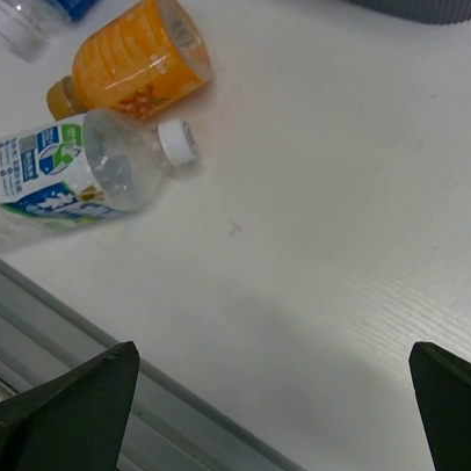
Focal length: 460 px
Determine which object is narrower in real life: the white cap at (175, 133) or the bottle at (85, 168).
Options: the bottle | the white cap
the white cap
Which lateral direction should the bottle be displaced in so that it is horizontally centred in the frame, the camera remaining stationary?
Options: left | right
right
which direction does the bottle need to be dragged to reach the white cap at (175, 133), right or left?
Options: right | left
right
